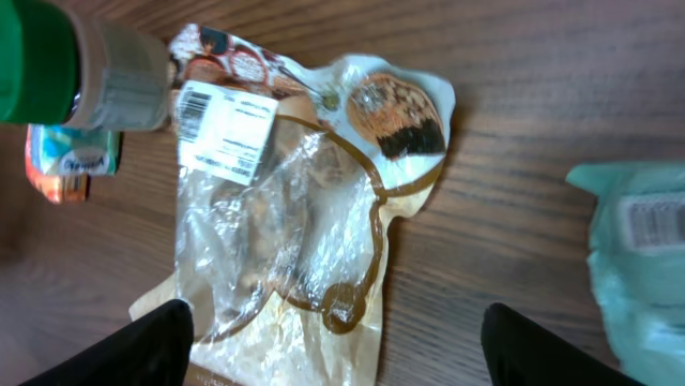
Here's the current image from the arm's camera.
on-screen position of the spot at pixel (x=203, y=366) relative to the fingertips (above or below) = below
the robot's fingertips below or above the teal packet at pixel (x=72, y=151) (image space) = below
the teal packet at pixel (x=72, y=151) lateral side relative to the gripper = left
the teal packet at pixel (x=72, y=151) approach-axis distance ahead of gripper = 6.2 in
